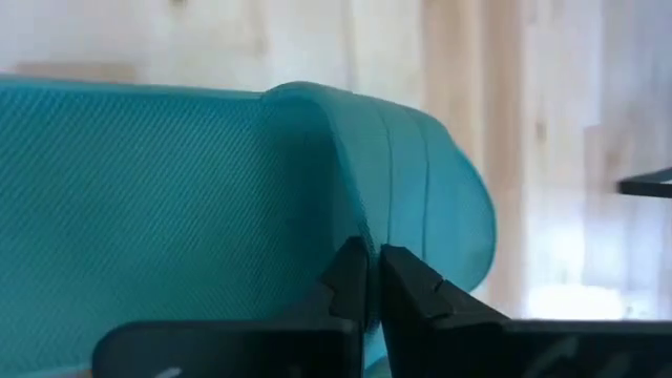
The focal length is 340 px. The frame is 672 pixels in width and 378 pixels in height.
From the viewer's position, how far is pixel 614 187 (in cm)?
28.7

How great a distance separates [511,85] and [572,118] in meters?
0.071

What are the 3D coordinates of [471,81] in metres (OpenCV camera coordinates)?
(0.083, -0.067, 0.208)

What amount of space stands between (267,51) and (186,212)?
0.082m

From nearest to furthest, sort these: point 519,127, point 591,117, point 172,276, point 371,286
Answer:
1. point 371,286
2. point 172,276
3. point 519,127
4. point 591,117

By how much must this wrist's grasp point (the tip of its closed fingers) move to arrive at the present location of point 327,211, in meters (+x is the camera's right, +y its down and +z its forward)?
(-0.014, -0.010, 0.020)

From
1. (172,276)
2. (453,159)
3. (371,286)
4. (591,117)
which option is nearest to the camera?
(371,286)

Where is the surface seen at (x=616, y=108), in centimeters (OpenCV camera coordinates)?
(23.2, -6.7, 27.9)

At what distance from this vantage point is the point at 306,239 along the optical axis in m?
0.131

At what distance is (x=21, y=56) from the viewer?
117mm

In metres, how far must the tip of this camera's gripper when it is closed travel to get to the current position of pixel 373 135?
0.037

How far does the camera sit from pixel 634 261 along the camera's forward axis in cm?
31.3

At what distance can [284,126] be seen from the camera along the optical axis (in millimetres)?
123

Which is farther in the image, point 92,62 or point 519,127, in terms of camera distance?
point 519,127

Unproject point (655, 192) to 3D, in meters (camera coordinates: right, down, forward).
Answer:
(0.255, 0.002, 0.269)

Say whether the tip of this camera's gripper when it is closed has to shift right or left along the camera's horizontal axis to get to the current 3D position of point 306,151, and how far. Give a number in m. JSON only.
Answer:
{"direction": "left", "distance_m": 0.021}

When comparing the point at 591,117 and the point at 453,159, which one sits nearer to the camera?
the point at 453,159

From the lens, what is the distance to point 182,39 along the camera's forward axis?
5.44 inches

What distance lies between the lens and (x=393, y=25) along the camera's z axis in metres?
0.180

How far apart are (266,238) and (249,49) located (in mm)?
84

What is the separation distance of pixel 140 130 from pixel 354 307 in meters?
0.091

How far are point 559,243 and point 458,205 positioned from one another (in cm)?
17.2

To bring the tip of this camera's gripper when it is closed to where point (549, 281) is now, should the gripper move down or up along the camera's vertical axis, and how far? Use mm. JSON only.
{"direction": "down", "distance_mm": 52}

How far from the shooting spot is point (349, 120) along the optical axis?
0.109 m

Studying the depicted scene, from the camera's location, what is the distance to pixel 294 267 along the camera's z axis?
130 millimetres

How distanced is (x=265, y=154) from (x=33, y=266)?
0.079 meters

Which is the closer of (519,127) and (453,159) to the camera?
(453,159)
